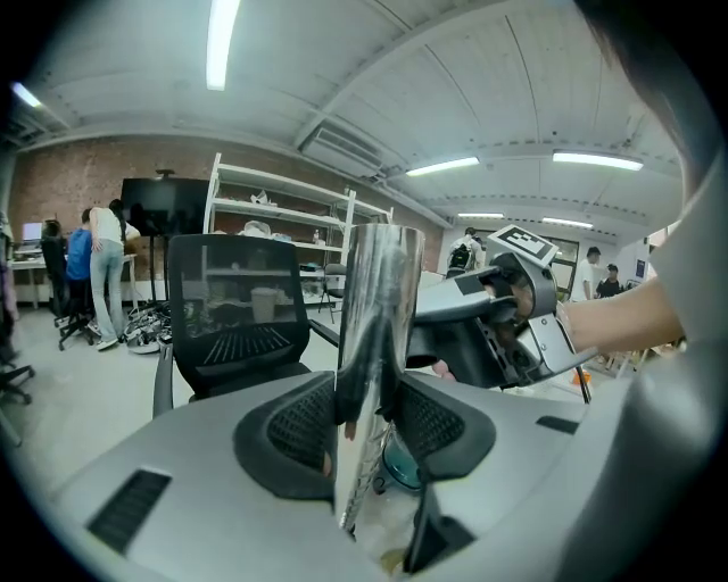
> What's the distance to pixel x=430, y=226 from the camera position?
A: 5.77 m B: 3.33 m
A
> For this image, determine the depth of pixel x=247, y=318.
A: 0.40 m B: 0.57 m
B
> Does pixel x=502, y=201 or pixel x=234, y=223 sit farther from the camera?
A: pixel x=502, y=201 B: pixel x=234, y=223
A
